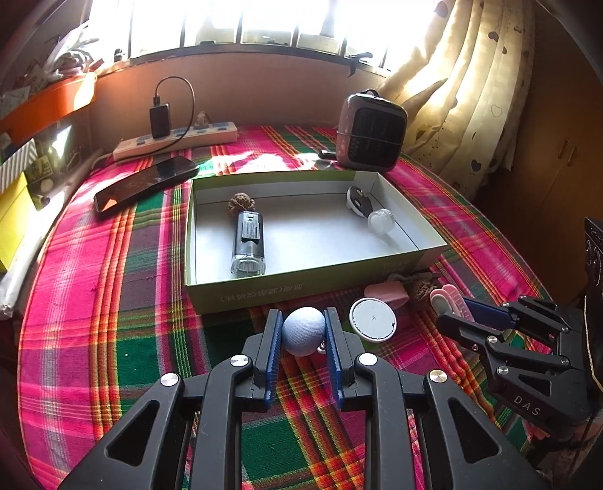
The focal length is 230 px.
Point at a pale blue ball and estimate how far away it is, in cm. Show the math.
Pixel: (302, 334)
Opposite edges: (303, 307), (303, 356)
Size in pixels = 356 - 307 = 49 px
Actual size ≈ 2.4 cm
Depth = focal length · actual size / size in pixels = 230 · 2.4 / 49 = 11.3 cm
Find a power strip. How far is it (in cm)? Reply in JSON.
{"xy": [218, 133], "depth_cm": 37.4}
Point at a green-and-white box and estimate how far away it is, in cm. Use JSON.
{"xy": [319, 247], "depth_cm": 22.6}
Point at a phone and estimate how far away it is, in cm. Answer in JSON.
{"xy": [174, 170], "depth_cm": 27.9}
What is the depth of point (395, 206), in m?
0.274
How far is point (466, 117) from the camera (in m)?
0.532
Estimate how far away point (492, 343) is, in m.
0.100
